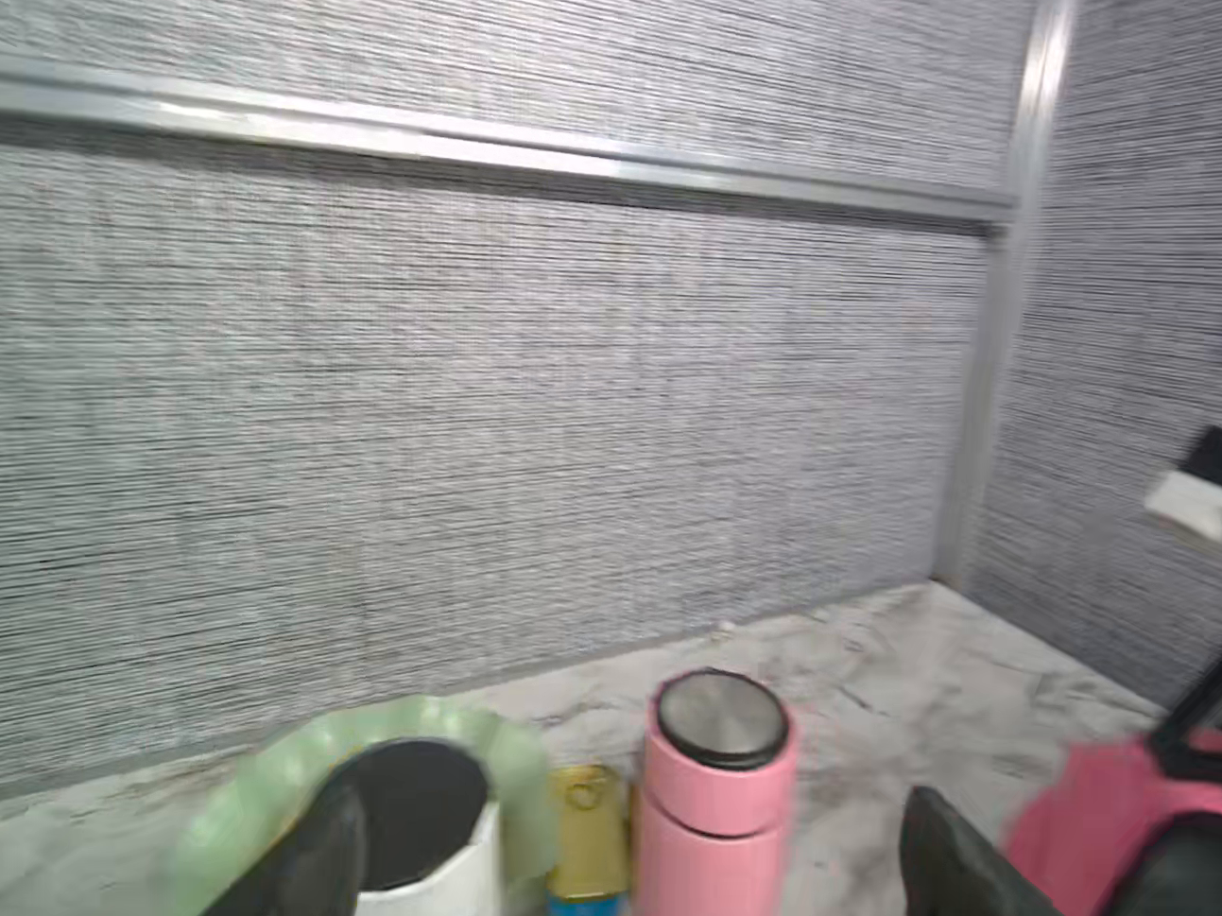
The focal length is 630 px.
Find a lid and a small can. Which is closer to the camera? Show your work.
Lid: at (722, 718), depth ≈ 26.1 cm
Small can: at (590, 880), depth ≈ 38.1 cm
Comparison: 26.1 < 38.1
Closer to the camera: lid
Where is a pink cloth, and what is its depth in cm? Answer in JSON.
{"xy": [1087, 825], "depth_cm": 26.1}
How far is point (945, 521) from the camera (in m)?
0.904
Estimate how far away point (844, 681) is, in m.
0.659
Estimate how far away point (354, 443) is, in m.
0.563
